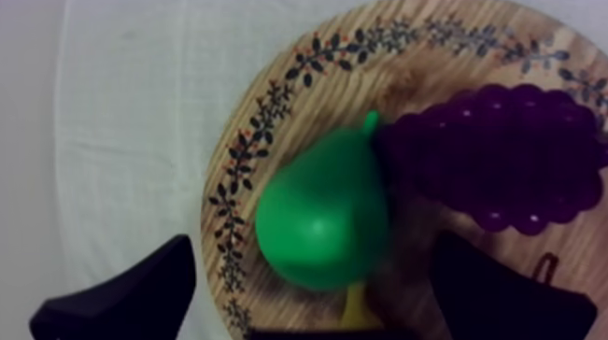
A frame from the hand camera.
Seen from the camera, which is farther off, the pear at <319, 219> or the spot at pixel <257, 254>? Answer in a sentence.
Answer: Seen from the camera, of the pear at <319, 219> and the spot at pixel <257, 254> the further one is the spot at pixel <257, 254>.
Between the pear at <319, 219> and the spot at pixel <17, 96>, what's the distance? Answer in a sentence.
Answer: The vector from the pear at <319, 219> to the spot at pixel <17, 96> has a length of 35.5 centimetres.
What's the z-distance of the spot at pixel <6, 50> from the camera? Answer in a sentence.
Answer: By my estimate, the spot at pixel <6, 50> is 26.7 centimetres from the camera.
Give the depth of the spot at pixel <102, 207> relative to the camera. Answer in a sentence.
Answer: The spot at pixel <102, 207> is at a depth of 31.8 centimetres.
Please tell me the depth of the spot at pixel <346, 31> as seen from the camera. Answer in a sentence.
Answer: Along the camera's viewing axis, the spot at pixel <346, 31> is 19.6 centimetres out.
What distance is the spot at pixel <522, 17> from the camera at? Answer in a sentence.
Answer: From the viewpoint of this photo, the spot at pixel <522, 17> is 15.6 centimetres away.
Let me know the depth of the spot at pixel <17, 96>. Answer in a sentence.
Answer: The spot at pixel <17, 96> appears at a camera distance of 29.1 centimetres.
